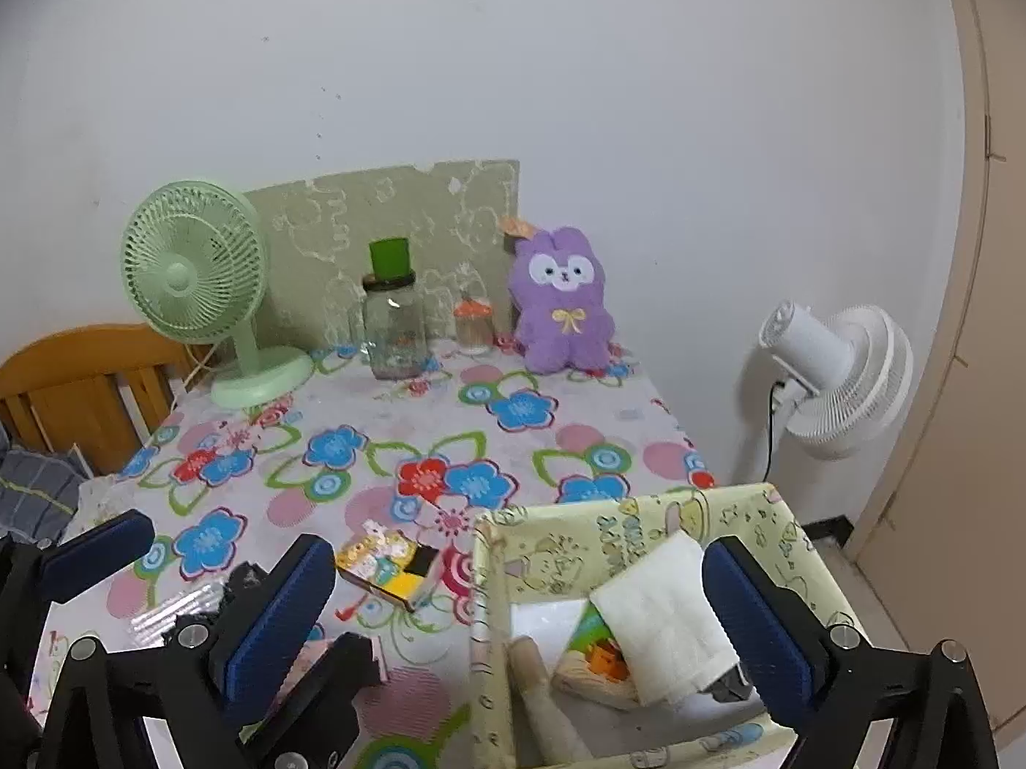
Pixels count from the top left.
To fit around the purple plush, the fingers should spread 121 millimeters.
The purple plush seen at (562,298) lies at a distance from the fabric bin seen at (778,504) of about 413 millimeters.
Depth comparison of the fabric bin and the purple plush: the farther is the purple plush.
